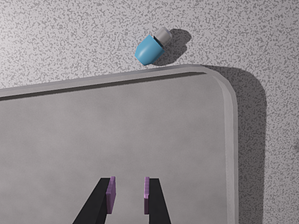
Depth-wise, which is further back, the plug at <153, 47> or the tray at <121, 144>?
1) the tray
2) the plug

1)

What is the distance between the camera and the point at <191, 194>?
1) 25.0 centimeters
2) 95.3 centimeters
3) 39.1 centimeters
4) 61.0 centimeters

1)

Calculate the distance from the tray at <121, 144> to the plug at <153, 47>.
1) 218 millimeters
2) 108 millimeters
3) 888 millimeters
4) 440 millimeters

2)

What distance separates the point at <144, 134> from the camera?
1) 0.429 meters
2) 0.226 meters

2)

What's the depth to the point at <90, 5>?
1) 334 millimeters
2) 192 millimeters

2)

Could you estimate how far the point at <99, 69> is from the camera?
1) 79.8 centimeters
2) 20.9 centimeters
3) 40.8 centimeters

2)

